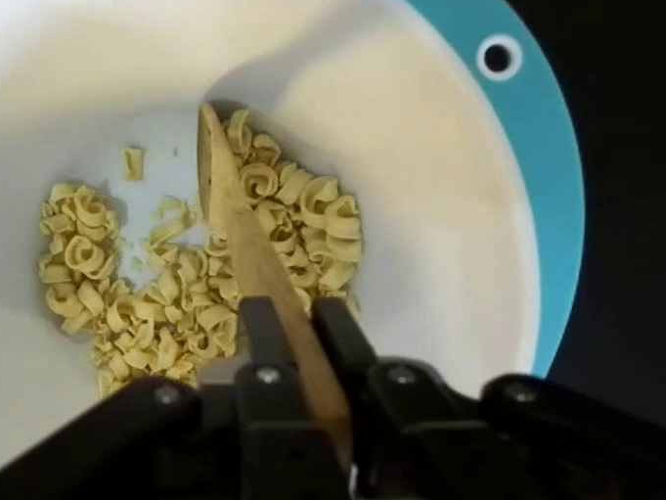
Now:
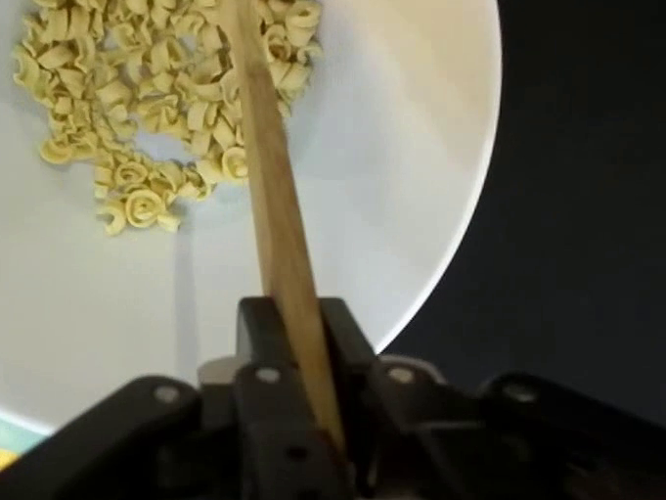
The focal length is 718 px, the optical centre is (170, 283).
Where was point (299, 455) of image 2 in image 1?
on the gripper
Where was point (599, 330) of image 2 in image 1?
[596, 395]
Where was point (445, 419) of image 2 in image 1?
on the gripper
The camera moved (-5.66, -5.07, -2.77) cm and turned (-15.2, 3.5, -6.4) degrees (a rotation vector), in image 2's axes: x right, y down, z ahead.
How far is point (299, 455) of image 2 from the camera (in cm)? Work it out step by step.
Match in image 1: it moves with the camera, so can't triangulate
Depth by eye ≈ 9.8 cm
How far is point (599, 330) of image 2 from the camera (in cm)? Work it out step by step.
Match in image 1: (596, 395)
Lens distortion: small
Without the rotation = (596, 395) rotated by (15.2, -3.5, 6.4) degrees = (529, 245)
Shift in y = 245 − 330 = -85 px
Pixels from centre = 245 − 283 = -38 px
Depth = (focal length × move down − pixels from centre × move ahead) ÷ shift = (718 × (-5.07) − (-38) × (-2.77)) ÷ (-85) = (-3640.26 − 105.26) ÷ (-85) = -3745.52 ÷ (-85) = 44.1 cm
